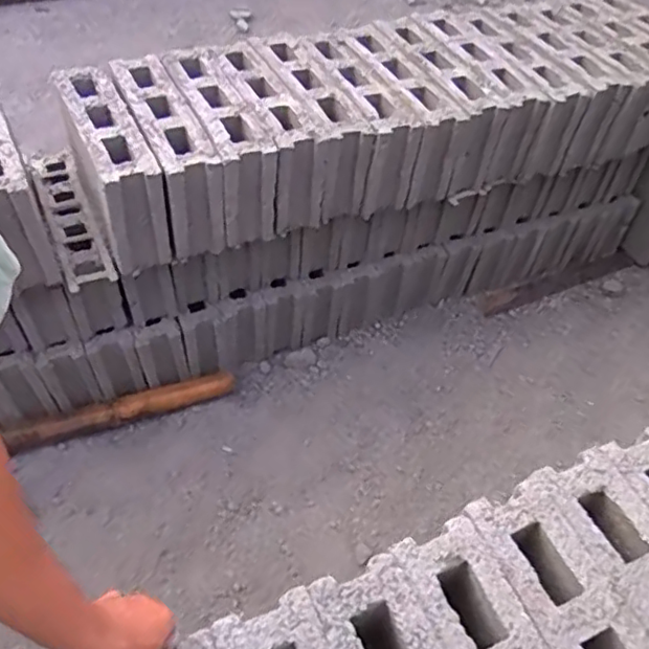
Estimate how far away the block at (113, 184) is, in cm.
119.5
